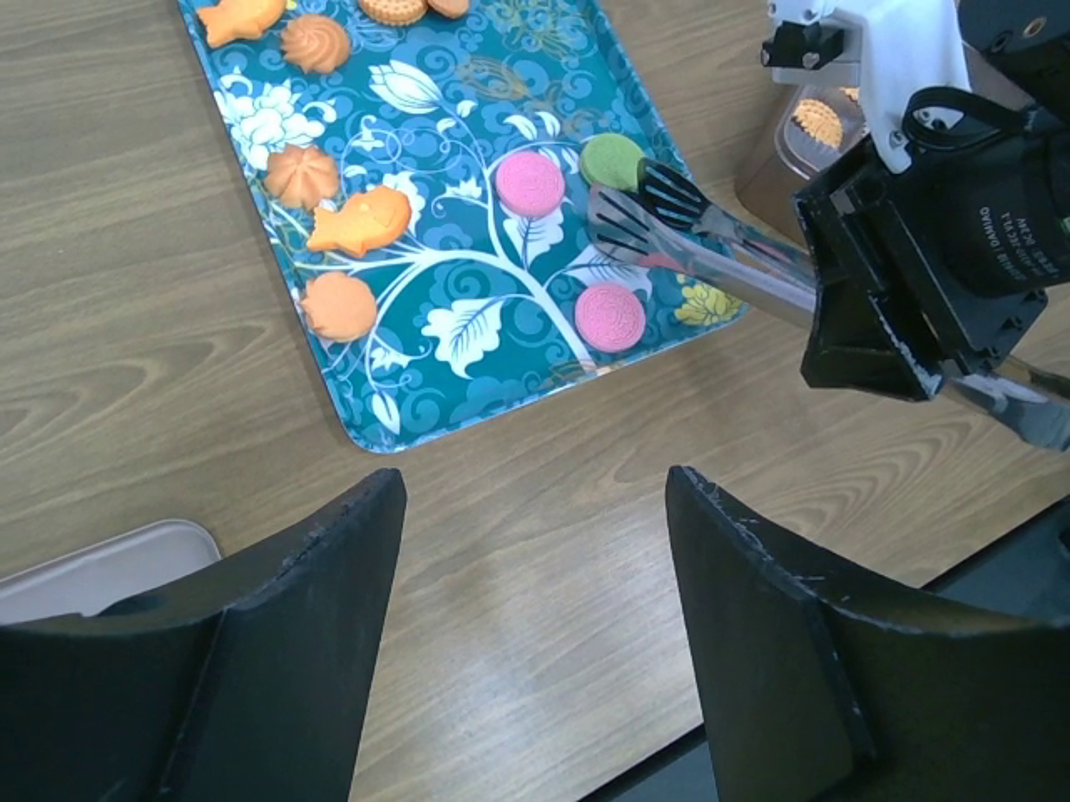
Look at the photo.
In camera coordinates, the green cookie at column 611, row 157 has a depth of 43 cm.
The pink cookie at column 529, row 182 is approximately 5 cm in width.
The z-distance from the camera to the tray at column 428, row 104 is 42 cm.
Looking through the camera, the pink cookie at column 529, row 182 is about 41 cm away.
